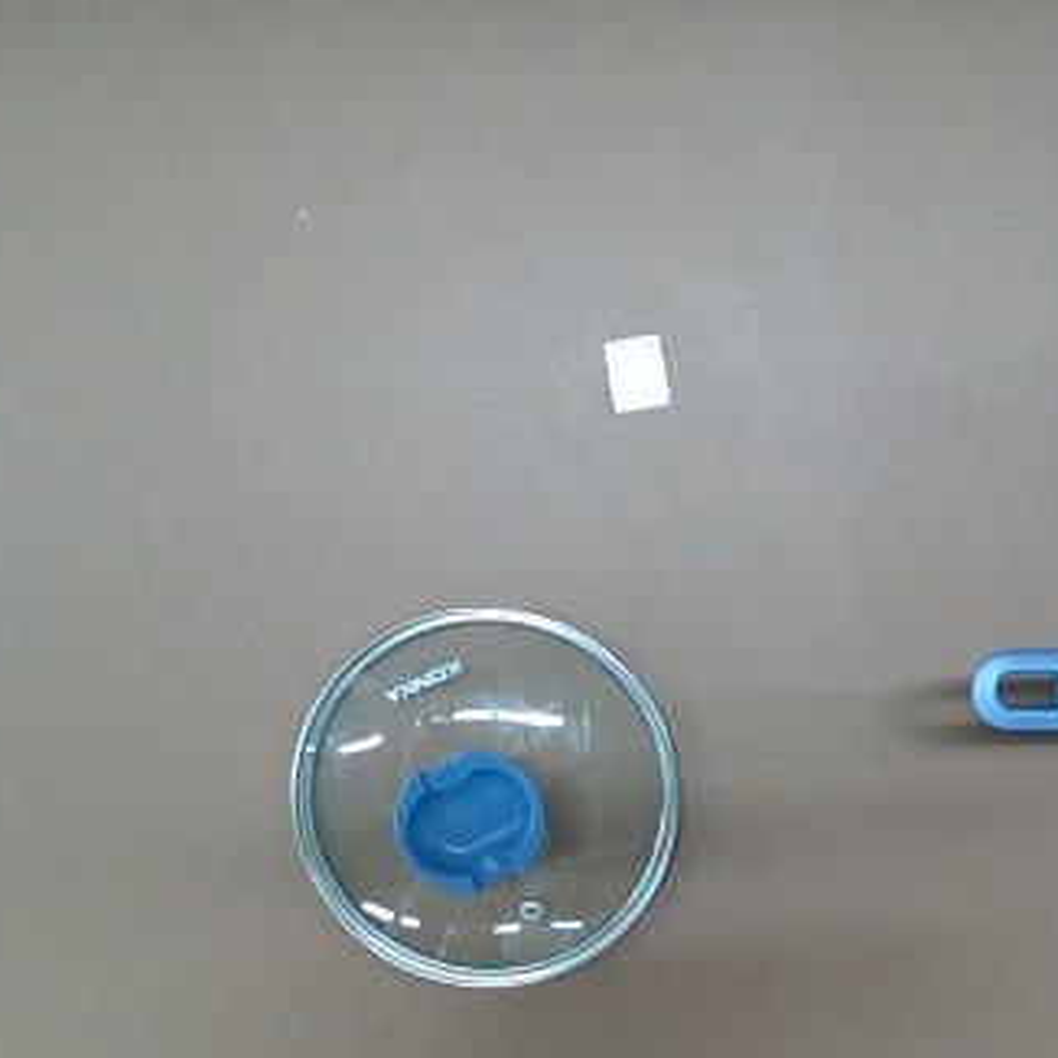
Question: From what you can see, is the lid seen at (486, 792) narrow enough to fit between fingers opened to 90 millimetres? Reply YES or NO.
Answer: NO.

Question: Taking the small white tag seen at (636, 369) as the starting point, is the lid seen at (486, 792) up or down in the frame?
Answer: Down.

